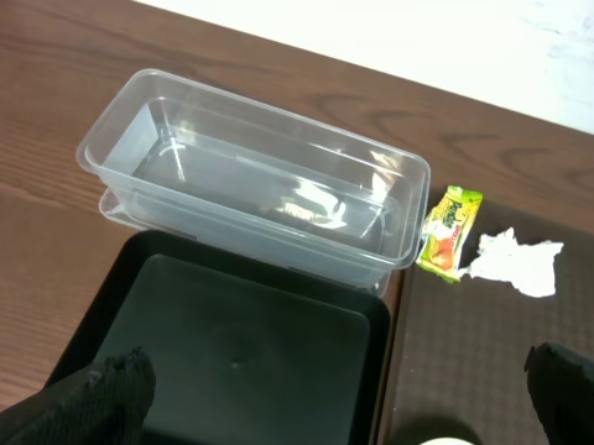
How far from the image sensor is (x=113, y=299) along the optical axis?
0.40 meters

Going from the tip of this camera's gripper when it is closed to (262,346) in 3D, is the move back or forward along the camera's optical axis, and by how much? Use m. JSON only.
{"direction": "forward", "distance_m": 0.309}

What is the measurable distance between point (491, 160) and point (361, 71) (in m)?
0.24

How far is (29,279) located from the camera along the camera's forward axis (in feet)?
1.37

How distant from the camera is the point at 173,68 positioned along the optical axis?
57.1cm

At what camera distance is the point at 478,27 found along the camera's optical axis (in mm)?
515

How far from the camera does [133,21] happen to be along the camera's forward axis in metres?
0.60

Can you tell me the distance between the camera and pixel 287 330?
41.3 cm

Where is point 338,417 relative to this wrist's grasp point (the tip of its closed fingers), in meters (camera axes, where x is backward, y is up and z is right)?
(-0.284, -0.152, 0.031)

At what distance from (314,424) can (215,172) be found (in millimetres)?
298

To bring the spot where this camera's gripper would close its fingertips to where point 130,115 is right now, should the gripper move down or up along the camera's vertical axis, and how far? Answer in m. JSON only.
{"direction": "up", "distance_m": 0.142}

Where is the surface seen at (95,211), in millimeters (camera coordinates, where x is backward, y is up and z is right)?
(-459, 11, -216)

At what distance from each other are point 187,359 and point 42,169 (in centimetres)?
27.4

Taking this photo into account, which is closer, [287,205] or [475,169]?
[287,205]

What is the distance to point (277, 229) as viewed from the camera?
1.181 feet

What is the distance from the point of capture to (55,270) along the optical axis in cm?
42.5

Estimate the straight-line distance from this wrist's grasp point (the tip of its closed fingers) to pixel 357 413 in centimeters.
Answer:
32.5

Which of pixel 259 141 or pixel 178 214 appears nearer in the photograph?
pixel 178 214

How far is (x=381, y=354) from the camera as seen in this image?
39.6 cm

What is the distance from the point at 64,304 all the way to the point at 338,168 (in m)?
0.31

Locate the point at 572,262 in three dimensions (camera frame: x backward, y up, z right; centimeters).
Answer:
(-48.7, -5.3, 35.9)

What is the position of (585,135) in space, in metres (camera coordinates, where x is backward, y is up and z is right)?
(-0.604, 0.142, 0.469)

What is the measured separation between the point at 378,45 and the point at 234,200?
12.55 inches

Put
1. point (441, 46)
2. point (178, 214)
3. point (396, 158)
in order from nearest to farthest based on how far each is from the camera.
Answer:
point (178, 214) → point (396, 158) → point (441, 46)

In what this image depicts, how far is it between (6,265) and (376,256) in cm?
36.2

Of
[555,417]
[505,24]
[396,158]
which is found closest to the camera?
[555,417]
